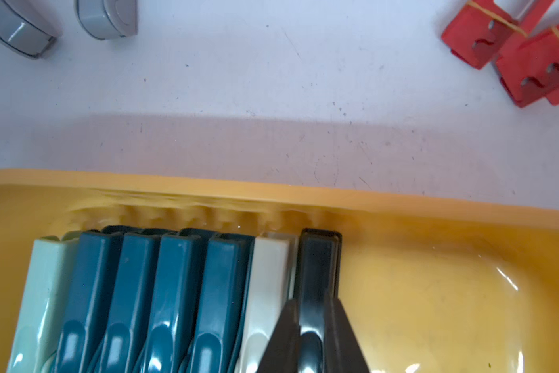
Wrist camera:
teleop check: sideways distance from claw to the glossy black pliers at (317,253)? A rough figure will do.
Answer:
6 millimetres left
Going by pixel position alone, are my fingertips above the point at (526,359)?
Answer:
Yes
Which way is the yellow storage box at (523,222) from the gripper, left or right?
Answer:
Right
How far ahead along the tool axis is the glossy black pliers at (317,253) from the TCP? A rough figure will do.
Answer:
Around 53 millimetres
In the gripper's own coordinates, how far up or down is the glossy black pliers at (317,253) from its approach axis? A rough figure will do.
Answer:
24 millimetres down
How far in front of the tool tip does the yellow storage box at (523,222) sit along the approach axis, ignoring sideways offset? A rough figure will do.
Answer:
Around 29 millimetres
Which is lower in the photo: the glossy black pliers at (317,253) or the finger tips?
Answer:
The finger tips
